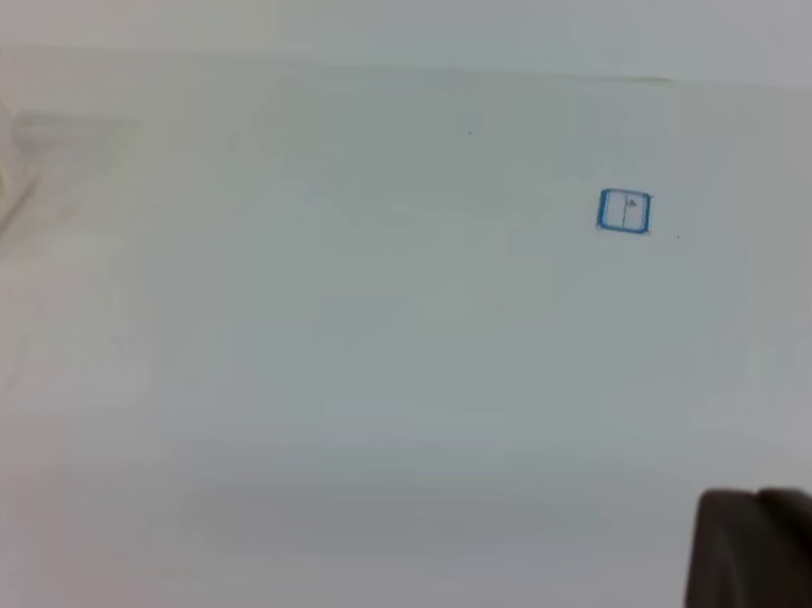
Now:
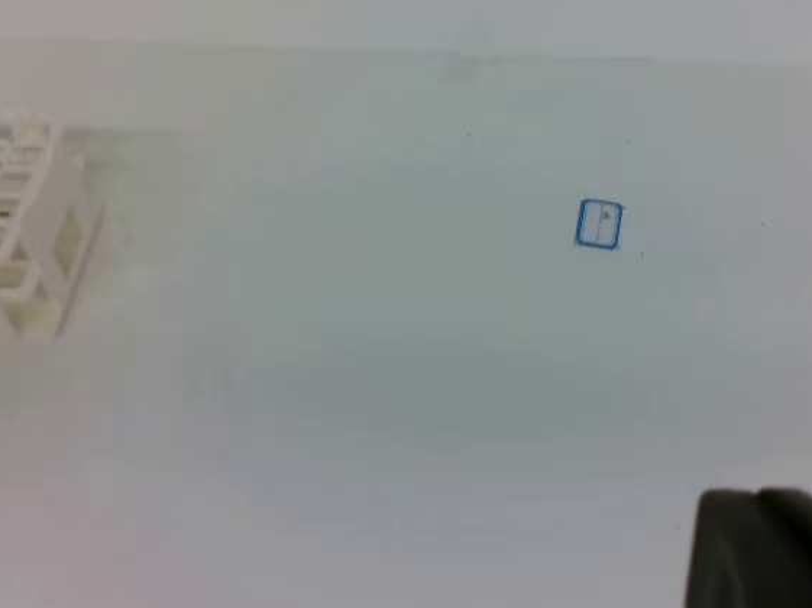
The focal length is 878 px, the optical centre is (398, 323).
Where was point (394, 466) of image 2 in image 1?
[379, 440]
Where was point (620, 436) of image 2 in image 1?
[676, 414]
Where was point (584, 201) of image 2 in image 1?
[604, 191]
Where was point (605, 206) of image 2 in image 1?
[630, 195]
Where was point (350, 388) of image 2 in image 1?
[324, 356]
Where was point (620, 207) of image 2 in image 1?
[647, 196]
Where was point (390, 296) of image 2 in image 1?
[377, 267]
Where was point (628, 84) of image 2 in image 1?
[643, 99]
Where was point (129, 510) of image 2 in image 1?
[10, 481]
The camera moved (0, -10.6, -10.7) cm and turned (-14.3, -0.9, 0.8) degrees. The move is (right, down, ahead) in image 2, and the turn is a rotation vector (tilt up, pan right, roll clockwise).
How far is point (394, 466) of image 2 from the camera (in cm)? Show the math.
Same point in image 1: (379, 440)
Lens distortion: small
Corrected for the turn = (379, 440) rotated by (14.3, 0.9, -0.8) degrees = (393, 220)
Shift in y = 220 - 466 = -246 px
Pixels from centre = 220 - 323 = -103 px
Depth = (focal length * move down - pixels from centre * move ahead) / shift = (878 * (-10.6) - (-103) * (-10.7)) / (-246) = (-9306.8 - 1102.1) / (-246) = -10408.9 / (-246) = 42.3 cm
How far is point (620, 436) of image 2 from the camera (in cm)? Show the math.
Same point in image 1: (676, 414)
Lens distortion: small
Corrected for the turn = (676, 414) rotated by (14.3, 0.9, -0.8) degrees = (693, 189)
Shift in y = 189 - 436 = -247 px
Pixels from centre = 189 - 323 = -134 px
Depth = (focal length * move down - pixels from centre * move ahead) / shift = (878 * (-10.6) - (-134) * (-10.7)) / (-247) = (-9306.8 - 1433.8) / (-247) = -10740.6 / (-247) = 43.5 cm
